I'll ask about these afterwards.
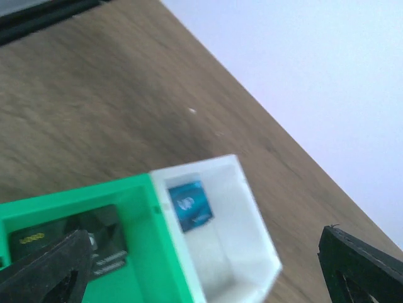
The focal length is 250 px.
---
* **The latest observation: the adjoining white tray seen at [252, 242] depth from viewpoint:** 29.8 cm
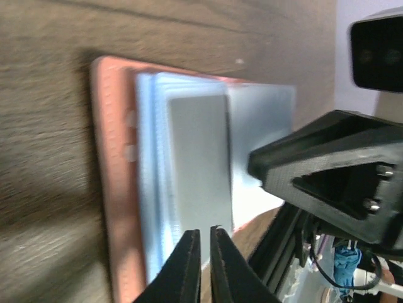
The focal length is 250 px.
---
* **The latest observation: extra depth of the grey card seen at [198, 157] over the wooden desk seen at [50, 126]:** 4.5 cm
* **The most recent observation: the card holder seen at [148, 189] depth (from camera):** 9.4 cm
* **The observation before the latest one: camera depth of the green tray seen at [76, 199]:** 18.5 cm
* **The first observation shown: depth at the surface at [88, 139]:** 28.8 cm
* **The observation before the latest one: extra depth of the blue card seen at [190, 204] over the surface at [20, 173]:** 7.9 cm
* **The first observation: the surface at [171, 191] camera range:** 30.9 cm
